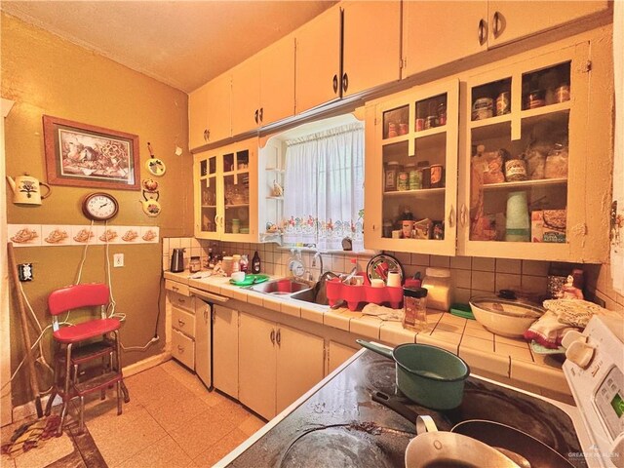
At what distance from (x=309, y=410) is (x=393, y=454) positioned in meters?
0.20

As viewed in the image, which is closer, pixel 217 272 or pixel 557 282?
pixel 557 282

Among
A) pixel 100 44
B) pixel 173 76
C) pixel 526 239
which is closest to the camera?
pixel 526 239

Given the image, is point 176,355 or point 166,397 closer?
point 166,397

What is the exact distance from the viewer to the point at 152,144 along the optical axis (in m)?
2.24

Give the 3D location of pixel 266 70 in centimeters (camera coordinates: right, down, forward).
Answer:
(-32, -115, 175)

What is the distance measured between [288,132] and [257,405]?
194 centimetres

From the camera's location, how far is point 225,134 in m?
2.08

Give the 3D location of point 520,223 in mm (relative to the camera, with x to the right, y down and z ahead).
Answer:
(894, -44, 1064)

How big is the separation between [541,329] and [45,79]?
308cm

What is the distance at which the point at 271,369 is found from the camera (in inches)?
60.7

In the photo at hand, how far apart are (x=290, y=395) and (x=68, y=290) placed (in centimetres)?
171

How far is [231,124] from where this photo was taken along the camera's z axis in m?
2.02

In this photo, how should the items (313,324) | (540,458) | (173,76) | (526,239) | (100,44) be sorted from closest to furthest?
(540,458) → (526,239) → (313,324) → (100,44) → (173,76)

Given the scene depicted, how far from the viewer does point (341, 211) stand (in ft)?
6.34

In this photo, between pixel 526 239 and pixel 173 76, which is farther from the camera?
pixel 173 76

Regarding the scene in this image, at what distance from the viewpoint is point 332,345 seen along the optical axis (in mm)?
1288

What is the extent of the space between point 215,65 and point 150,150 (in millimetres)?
935

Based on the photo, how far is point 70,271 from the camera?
1.83m

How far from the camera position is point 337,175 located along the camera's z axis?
1.96 meters

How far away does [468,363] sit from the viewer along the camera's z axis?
92 centimetres

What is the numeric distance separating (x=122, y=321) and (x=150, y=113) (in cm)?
182

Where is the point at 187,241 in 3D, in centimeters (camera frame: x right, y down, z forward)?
(-126, 7, 252)
